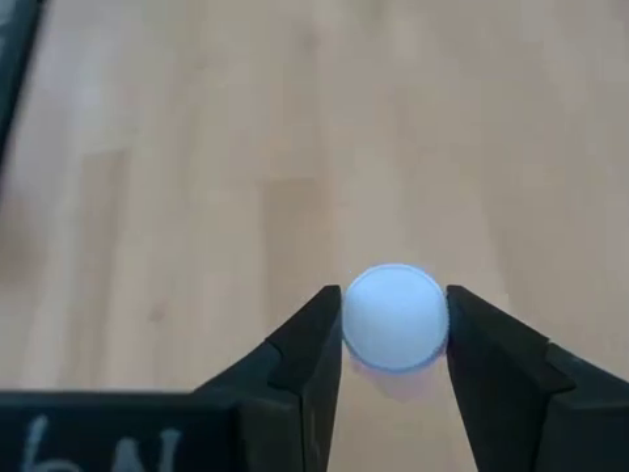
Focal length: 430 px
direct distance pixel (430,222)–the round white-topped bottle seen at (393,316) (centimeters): 18
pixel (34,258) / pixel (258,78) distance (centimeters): 20
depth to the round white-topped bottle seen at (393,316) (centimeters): 10
